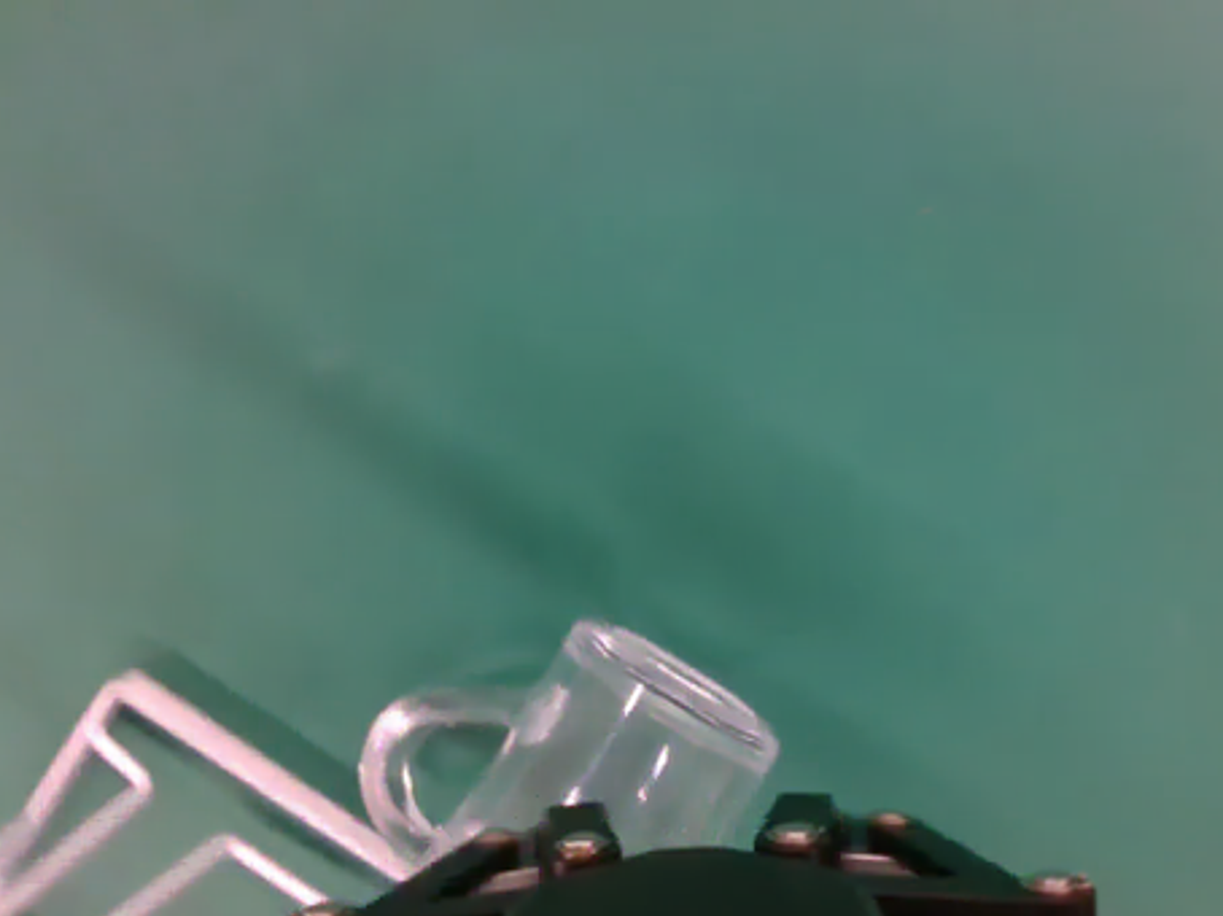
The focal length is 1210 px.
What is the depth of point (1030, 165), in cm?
37.0
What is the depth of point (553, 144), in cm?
36.9
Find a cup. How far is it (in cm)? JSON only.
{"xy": [631, 739], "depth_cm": 40.6}
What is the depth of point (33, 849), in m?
0.42
